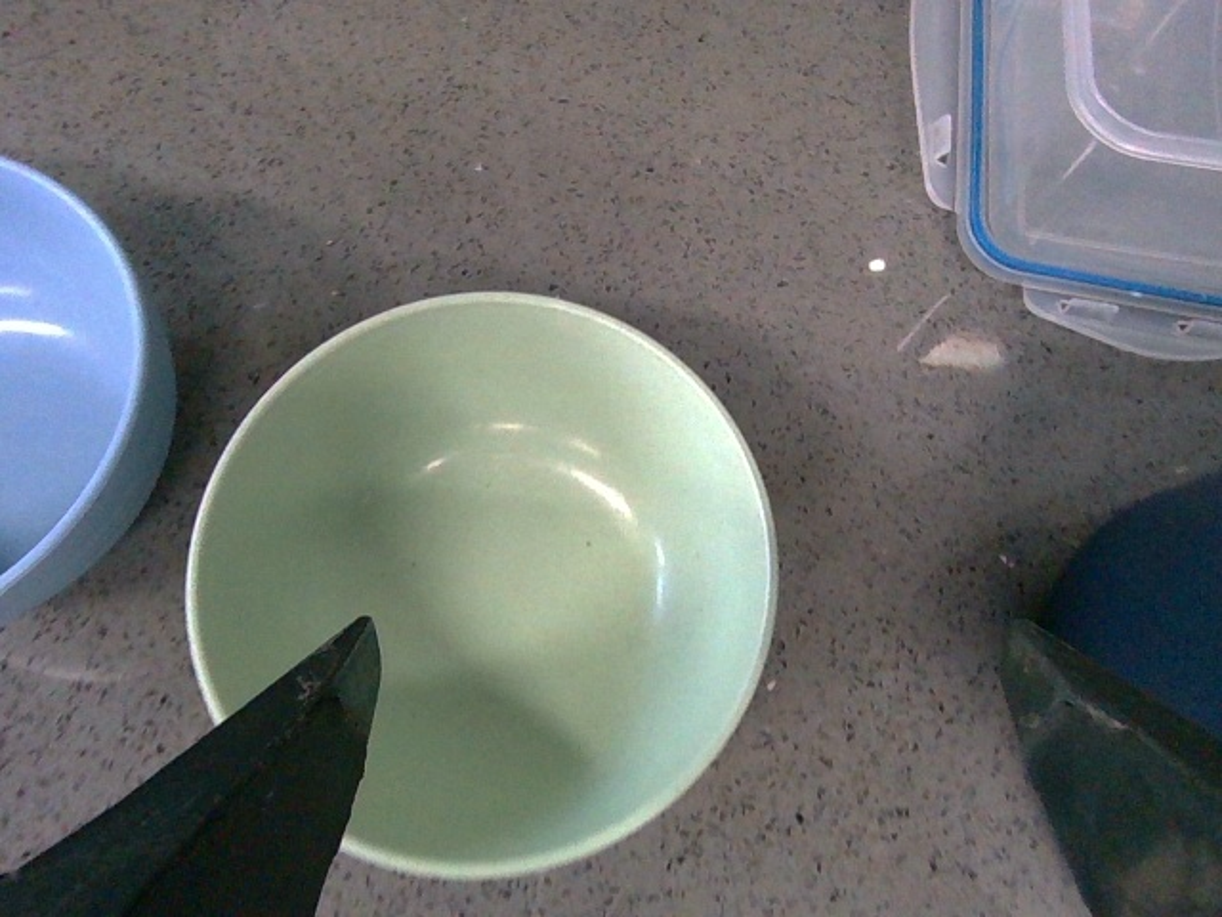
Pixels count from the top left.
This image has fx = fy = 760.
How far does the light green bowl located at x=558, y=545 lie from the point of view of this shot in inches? 9.1 inches or so.
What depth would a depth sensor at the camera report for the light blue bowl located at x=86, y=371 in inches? Looks like 9.3 inches.
